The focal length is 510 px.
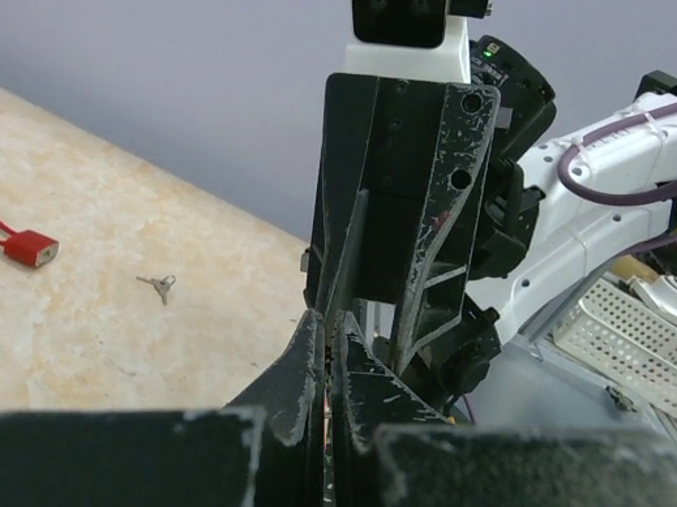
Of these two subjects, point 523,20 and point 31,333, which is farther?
point 523,20

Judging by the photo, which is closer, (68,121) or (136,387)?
(136,387)

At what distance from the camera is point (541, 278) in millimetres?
463

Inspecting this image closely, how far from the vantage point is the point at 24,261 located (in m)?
0.446

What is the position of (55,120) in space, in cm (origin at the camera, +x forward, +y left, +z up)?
(67.6, 38.3, 18.0)

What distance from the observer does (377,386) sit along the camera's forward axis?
0.090m

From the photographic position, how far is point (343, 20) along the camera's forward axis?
646 millimetres

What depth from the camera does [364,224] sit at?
225mm

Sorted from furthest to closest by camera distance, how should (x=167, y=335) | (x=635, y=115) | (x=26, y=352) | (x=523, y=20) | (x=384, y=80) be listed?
(x=523, y=20) > (x=167, y=335) > (x=635, y=115) > (x=26, y=352) > (x=384, y=80)

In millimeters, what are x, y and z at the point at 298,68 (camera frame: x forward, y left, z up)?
(679, 54, 247)

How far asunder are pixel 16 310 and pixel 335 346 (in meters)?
0.395

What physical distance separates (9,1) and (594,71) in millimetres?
779

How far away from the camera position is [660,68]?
2.138 ft

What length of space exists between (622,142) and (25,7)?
2.431 ft

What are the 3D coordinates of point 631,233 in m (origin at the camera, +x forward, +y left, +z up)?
(0.464, -0.266, 0.018)

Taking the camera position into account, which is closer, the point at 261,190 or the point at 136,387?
the point at 136,387

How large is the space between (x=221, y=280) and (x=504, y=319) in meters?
0.307

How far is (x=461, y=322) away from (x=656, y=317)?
0.777 meters

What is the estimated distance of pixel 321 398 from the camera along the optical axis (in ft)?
0.285

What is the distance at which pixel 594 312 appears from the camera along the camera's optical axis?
1.048 meters

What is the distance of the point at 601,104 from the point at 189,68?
1.819 ft

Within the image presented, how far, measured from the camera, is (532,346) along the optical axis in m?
0.820

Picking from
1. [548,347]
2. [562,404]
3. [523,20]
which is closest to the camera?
[523,20]
